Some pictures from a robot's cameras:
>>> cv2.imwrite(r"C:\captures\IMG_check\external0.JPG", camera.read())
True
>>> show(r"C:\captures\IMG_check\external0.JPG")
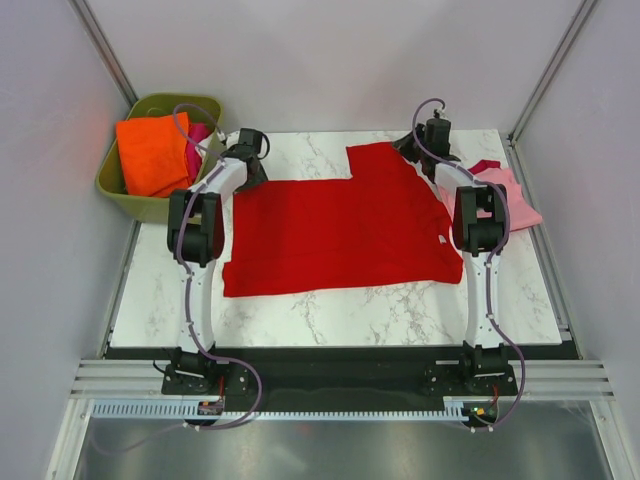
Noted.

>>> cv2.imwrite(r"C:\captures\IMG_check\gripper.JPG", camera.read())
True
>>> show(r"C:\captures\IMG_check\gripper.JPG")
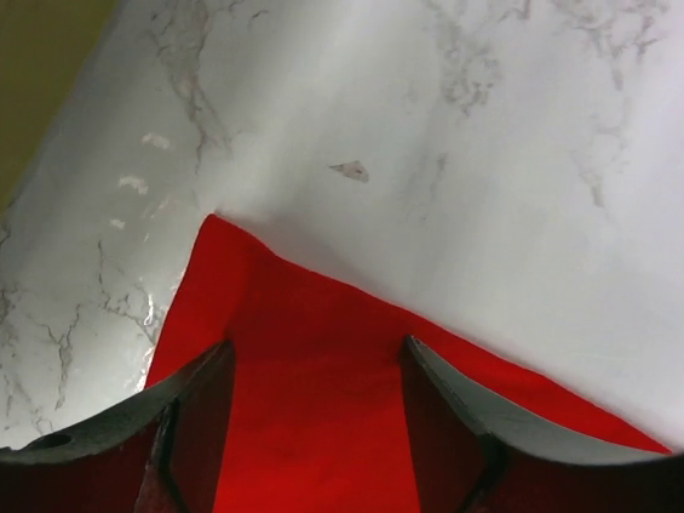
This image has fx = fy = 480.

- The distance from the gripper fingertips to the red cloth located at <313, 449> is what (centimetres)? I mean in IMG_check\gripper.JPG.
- 3.7 centimetres.
